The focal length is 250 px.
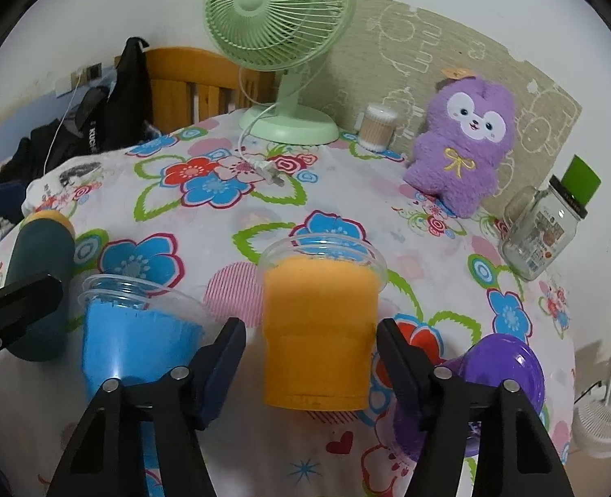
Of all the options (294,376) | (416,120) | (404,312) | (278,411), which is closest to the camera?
(294,376)

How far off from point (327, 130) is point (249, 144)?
0.133m

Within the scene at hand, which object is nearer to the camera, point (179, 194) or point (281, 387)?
point (281, 387)

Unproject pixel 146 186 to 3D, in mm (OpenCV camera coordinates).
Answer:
(-180, -72, 237)

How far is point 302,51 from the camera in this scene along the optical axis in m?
0.239

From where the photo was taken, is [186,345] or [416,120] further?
[416,120]

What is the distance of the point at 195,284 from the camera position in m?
0.171

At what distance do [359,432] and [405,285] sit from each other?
13.0cm

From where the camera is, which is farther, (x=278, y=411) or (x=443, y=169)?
(x=443, y=169)

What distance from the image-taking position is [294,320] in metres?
0.107

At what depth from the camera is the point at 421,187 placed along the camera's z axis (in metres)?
0.324

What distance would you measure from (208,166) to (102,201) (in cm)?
13.7

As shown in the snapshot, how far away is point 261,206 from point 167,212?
0.310 feet

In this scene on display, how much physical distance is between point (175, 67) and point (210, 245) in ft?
2.310

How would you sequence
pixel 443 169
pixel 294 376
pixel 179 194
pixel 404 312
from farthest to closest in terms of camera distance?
1. pixel 443 169
2. pixel 179 194
3. pixel 404 312
4. pixel 294 376

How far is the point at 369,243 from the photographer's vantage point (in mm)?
234

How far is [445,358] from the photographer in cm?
16.2

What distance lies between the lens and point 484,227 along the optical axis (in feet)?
1.029

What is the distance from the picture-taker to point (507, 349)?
88 mm

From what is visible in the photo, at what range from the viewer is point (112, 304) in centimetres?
8.2

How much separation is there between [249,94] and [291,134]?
22.0 centimetres

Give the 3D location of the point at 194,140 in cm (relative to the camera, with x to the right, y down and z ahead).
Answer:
(-16.5, -16.1, 32.2)

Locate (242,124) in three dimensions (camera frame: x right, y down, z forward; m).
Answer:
(-0.106, -0.207, 0.373)
